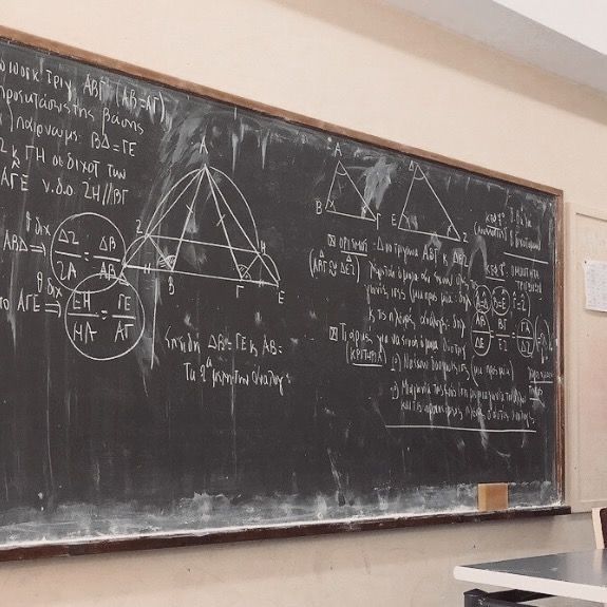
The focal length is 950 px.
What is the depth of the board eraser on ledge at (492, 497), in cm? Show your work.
Endpoints: (477, 497), (508, 497)
True size ≈ 11.3 cm
Apparent size = 508 - 477 = 31 px
Depth = focal length * true size / apparent size = 950 * 11.3 / 31 = 346.3 cm
